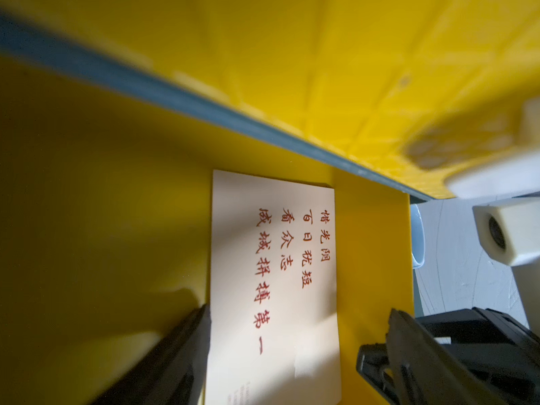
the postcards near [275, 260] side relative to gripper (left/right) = left
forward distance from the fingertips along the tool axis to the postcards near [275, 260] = 0.034 m
